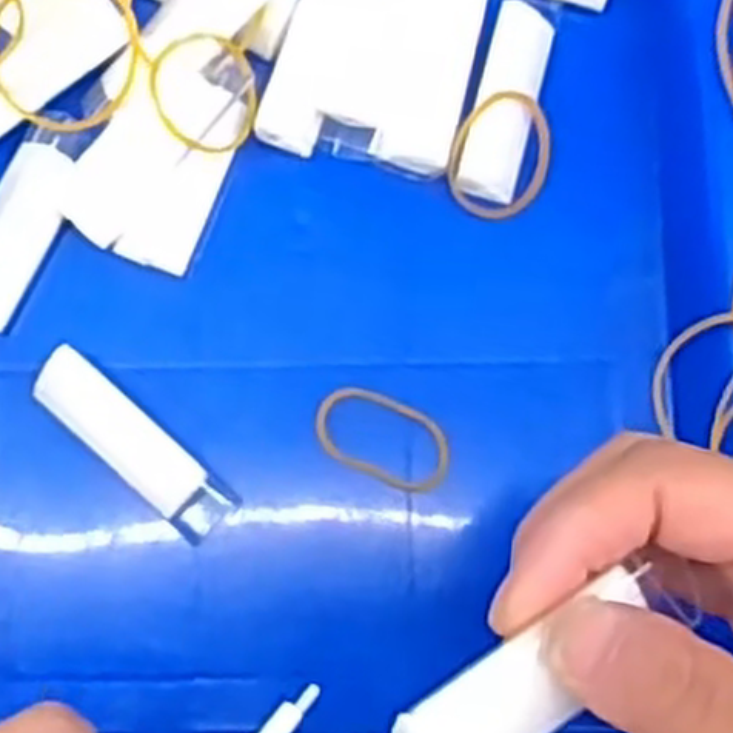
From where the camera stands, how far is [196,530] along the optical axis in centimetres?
34.5

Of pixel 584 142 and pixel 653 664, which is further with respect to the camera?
pixel 584 142

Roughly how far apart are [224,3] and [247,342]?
0.099 meters

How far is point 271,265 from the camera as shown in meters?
0.358

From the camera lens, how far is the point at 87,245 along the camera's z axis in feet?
1.159

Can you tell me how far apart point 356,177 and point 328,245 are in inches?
0.86

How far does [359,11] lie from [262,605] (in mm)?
174

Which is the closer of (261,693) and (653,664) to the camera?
(653,664)

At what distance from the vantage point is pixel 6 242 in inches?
13.69

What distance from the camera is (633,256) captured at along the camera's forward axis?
360 millimetres

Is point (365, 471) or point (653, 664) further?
point (365, 471)

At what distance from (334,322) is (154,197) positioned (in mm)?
64

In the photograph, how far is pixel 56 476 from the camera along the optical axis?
1.134ft

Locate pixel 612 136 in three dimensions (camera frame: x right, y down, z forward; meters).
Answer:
(0.072, -0.068, 0.365)

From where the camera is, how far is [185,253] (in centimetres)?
35.4

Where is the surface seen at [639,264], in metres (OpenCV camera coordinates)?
(0.079, -0.030, 0.359)

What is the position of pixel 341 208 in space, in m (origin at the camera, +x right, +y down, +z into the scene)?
(-0.008, -0.047, 0.358)

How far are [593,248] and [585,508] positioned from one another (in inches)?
5.61

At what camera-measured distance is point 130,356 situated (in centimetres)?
35.5

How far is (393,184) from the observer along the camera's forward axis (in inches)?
14.16

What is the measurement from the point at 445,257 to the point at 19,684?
0.173 metres
